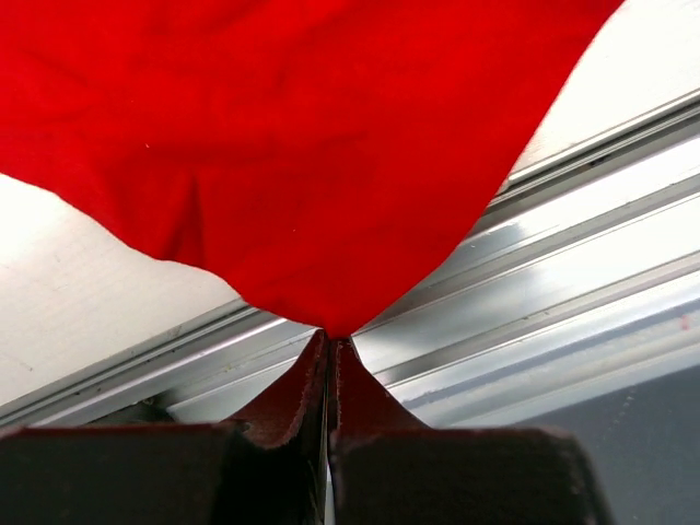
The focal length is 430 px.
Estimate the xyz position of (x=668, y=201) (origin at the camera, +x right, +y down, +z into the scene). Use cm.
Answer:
(10.1, -2.1, 13.6)

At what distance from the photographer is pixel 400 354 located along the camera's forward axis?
0.551 ft

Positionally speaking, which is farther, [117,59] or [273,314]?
[273,314]

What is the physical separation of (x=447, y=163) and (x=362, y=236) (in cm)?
3.5

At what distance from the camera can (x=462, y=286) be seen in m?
0.15

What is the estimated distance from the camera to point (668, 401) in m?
0.17

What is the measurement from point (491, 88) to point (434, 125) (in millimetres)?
19

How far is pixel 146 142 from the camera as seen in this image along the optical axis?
132mm

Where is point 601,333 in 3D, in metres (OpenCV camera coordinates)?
(0.091, 0.025, 0.158)

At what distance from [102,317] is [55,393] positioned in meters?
0.06

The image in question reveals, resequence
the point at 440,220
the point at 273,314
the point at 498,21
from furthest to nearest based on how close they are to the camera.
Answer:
the point at 273,314 → the point at 440,220 → the point at 498,21

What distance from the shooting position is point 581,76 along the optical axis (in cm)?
12.1

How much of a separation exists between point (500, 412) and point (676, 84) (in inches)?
5.11

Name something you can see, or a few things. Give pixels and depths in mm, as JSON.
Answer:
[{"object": "red t-shirt", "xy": [307, 131], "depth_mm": 130}, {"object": "rail", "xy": [590, 263], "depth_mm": 147}]

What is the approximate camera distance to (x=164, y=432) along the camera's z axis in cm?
3.3

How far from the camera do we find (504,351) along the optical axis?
16.4 cm

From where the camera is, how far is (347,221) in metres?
0.14

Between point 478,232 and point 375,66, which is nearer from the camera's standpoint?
point 375,66
